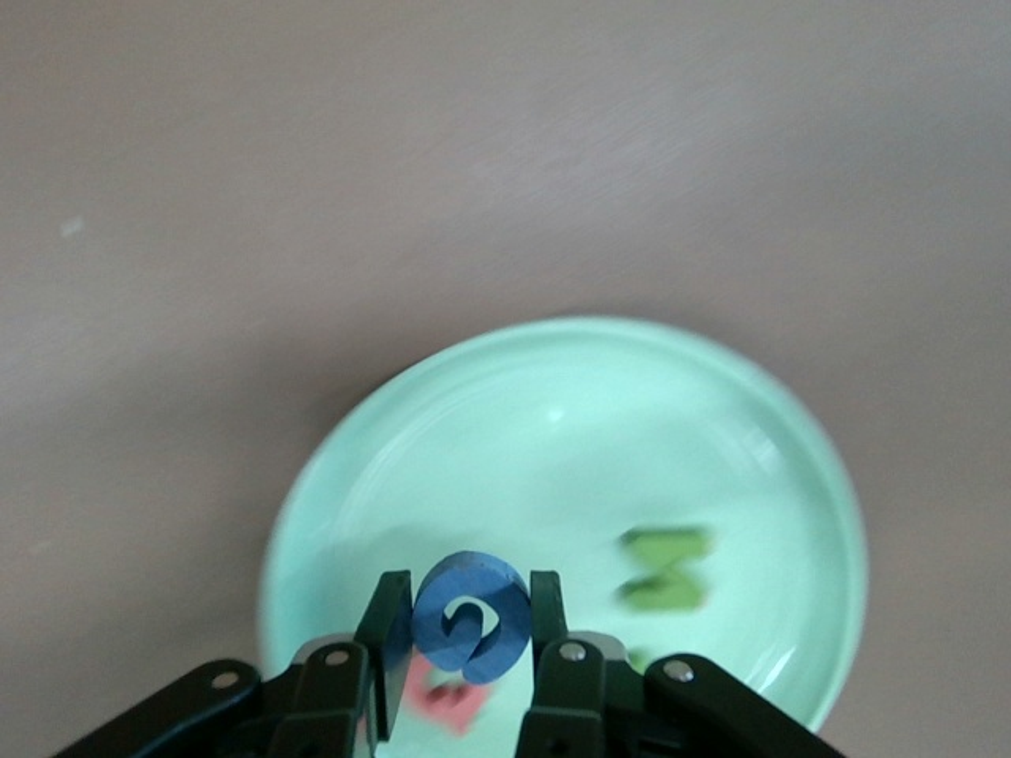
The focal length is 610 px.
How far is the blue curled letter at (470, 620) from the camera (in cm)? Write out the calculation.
Physical size ≈ 2.9 cm
Endpoints: (446, 670), (501, 560)
Size in the image = √((501 - 446)² + (670 - 560)²) = 123 px
Distance = focal length · physical size / size in the image = 610 · 2.9 / 123 = 14.4 cm
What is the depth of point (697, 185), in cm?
20.4
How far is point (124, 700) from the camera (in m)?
0.22
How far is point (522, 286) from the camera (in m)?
0.21
